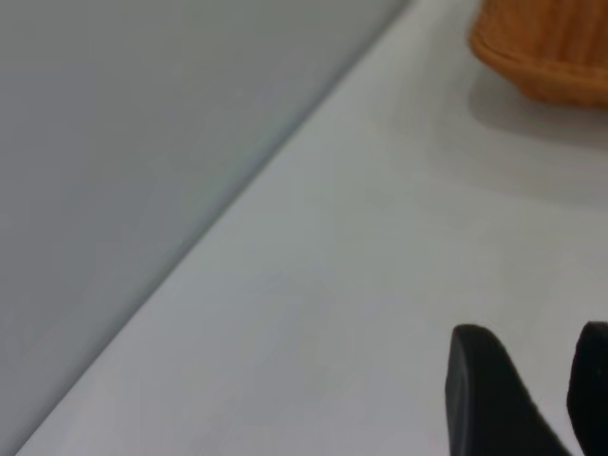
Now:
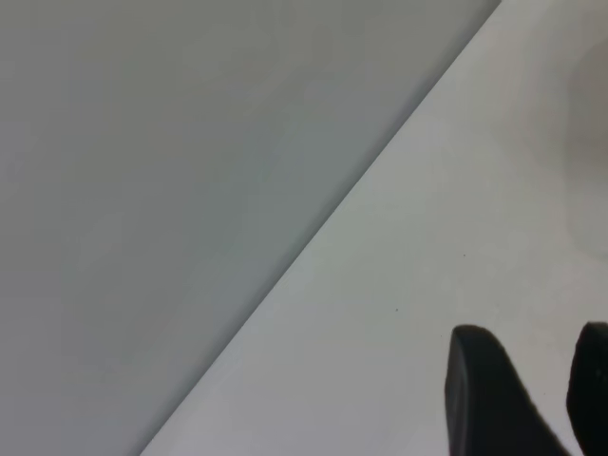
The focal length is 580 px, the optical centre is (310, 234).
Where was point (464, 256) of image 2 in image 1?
[360, 236]
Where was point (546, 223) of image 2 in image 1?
[433, 208]
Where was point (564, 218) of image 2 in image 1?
[449, 205]
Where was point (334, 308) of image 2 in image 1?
[238, 284]
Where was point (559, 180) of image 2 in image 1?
[446, 169]
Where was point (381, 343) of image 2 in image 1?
[281, 317]
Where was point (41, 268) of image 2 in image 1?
out of view
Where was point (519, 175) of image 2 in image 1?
[412, 164]
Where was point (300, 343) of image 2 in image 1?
[203, 318]
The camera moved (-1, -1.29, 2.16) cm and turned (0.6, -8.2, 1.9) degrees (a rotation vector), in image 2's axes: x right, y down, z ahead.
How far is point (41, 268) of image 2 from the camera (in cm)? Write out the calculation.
Same point in image 1: out of view, so can't triangulate
Depth by eye ≈ 43.6 cm
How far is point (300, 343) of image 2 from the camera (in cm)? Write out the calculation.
Same point in image 1: (203, 318)
Lens distortion: small
Corrected for the turn = (203, 318) rotated by (-0.6, 8.2, -1.9) degrees = (290, 325)
Disparity in y = 325 − 343 = -18 px
Pixels from centre = 325 − 234 = 91 px
Depth = (focal length × move down − pixels from centre × move ahead) / disparity = (580 × (-1.29) − 91 × 2.16) / (-18) = (-748.2 − 196.56) / (-18) = -944.76 / (-18) = 52.5 cm
